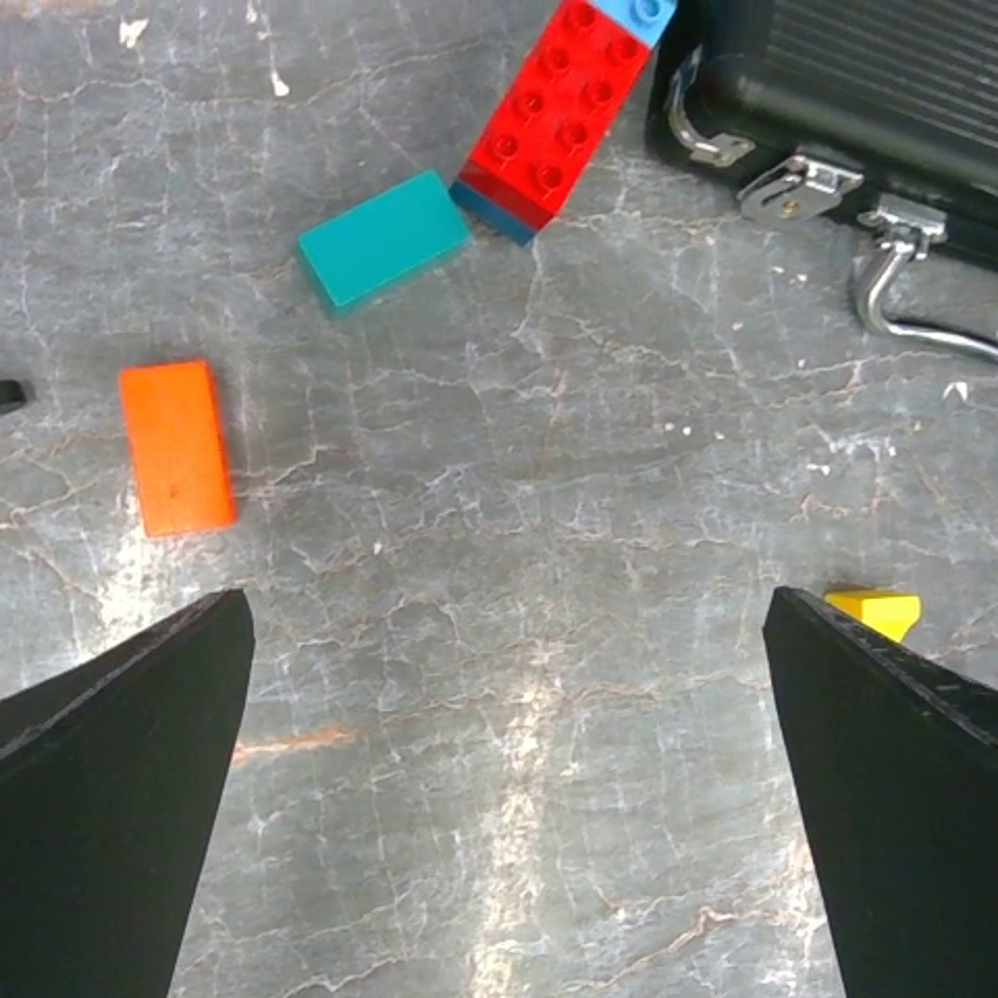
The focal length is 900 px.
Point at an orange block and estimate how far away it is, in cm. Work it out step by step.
Pixel: (171, 431)
Opposite edges: (164, 365), (191, 531)
Apparent size = sqrt((191 - 164)^2 + (531 - 365)^2) = 168 px
Physical size: about 5.0 cm
Depth = focal length * physical size / apparent size = 900 * 5.0 / 168 = 26.8 cm
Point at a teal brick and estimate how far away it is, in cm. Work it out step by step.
Pixel: (398, 233)
Opposite edges: (312, 280), (453, 203)
Apparent size = sqrt((453 - 312)^2 + (280 - 203)^2) = 161 px
Physical size: about 5.1 cm
Depth = focal length * physical size / apparent size = 900 * 5.1 / 161 = 28.5 cm
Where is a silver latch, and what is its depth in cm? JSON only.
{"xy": [801, 188], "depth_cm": 30.0}
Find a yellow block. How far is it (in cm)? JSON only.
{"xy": [899, 608], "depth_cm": 33.3}
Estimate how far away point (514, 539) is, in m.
0.321
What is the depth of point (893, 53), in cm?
28.4
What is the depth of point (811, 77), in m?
0.277
